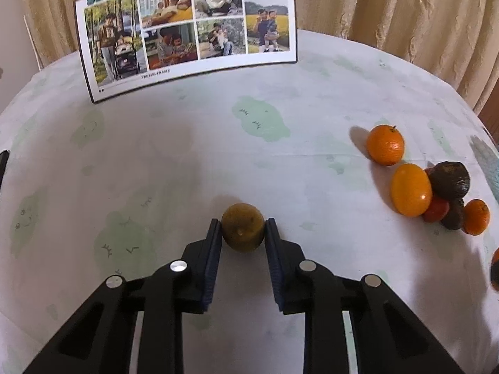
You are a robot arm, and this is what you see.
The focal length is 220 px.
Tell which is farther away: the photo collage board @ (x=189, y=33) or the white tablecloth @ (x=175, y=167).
The photo collage board sits farther back.
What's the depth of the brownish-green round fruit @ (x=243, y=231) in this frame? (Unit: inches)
That's 4.4 in.
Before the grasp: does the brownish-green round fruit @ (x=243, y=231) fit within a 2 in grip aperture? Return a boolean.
true
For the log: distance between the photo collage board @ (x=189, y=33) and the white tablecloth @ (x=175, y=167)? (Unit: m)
Straight line: 0.175 m.
